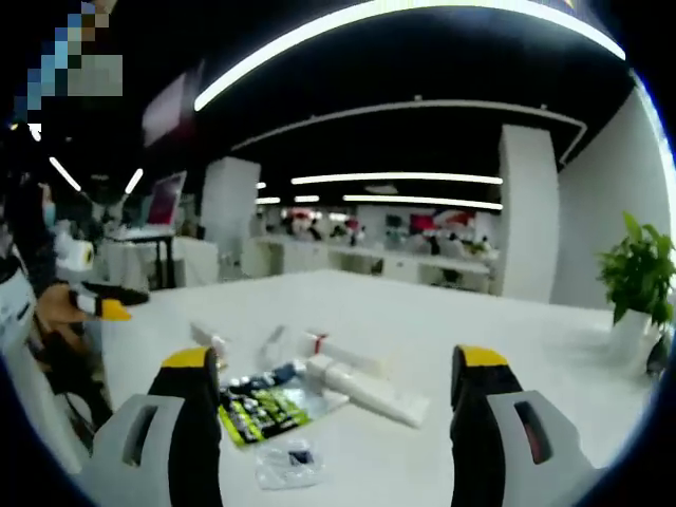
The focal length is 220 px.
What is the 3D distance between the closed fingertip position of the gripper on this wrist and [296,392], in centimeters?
19.6

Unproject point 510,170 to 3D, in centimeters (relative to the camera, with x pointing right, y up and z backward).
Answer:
(208.1, 101.5, -195.0)

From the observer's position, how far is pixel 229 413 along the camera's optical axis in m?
0.192

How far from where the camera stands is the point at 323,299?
0.750m

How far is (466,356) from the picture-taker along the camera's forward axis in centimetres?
8.5

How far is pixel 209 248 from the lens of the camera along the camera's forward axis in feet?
6.798

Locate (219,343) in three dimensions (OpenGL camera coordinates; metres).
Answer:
(-0.200, -0.151, -0.324)

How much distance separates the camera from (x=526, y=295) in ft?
6.054

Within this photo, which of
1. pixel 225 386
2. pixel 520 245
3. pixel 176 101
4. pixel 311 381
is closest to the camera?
pixel 225 386

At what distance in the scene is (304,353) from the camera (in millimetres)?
379

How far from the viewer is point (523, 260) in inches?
74.54

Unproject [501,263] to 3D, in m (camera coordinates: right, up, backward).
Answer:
(2.022, -0.101, -2.228)

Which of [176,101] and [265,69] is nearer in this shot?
[176,101]

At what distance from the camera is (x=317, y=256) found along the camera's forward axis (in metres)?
3.057

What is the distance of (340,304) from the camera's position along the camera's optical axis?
703 millimetres

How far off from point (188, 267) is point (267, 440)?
2190 millimetres

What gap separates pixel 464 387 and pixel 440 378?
0.999 ft

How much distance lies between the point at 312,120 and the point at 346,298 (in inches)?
122.30

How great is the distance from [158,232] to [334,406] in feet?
2.728

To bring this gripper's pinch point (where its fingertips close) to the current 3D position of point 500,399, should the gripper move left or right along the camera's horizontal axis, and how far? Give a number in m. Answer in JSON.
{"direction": "right", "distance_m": 0.048}

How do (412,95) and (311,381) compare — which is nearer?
(311,381)

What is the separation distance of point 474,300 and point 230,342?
3.038 ft

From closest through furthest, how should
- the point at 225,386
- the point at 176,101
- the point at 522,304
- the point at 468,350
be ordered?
the point at 468,350
the point at 225,386
the point at 176,101
the point at 522,304

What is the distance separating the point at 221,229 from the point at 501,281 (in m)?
4.704

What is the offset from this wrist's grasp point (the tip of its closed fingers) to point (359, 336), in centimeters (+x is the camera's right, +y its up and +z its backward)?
(3.9, -12.4, -34.5)

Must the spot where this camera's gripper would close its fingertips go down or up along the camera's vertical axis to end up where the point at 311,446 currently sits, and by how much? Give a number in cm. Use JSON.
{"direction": "down", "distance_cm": 14.2}

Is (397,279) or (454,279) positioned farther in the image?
(454,279)
